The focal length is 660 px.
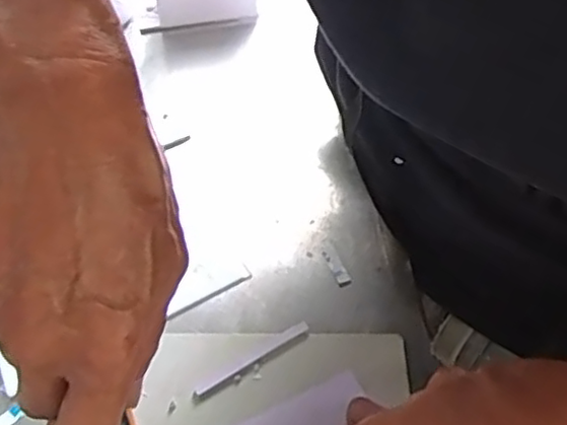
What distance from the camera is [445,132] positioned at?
25.8 cm

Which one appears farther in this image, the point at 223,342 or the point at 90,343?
the point at 223,342

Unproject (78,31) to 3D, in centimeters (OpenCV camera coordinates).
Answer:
(-7.0, -6.1, 21.4)

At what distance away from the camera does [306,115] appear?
544 millimetres

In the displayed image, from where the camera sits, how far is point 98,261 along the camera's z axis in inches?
8.47

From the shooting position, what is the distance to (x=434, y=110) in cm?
25.8

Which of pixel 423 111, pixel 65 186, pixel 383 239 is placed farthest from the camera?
pixel 383 239

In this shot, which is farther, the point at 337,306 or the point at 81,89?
the point at 337,306

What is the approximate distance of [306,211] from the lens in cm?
53.8

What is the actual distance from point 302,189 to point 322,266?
0.177 meters

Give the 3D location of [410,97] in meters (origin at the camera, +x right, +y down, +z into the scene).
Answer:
(0.050, -0.046, 0.262)

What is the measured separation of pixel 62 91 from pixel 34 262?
5.6 centimetres

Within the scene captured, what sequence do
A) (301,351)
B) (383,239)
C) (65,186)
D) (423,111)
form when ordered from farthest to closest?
(383,239)
(301,351)
(423,111)
(65,186)

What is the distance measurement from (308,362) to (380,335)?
3.8cm

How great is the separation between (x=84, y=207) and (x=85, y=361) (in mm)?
50

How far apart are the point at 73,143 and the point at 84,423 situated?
0.320ft

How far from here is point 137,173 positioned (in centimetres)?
22.3

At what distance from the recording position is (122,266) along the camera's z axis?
0.219 meters

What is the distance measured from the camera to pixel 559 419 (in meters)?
0.215

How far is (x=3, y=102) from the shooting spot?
0.697 ft

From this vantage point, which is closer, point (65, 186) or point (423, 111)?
point (65, 186)

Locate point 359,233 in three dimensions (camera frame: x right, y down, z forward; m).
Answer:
(0.042, 0.011, 0.380)

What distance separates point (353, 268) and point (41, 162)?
203 mm
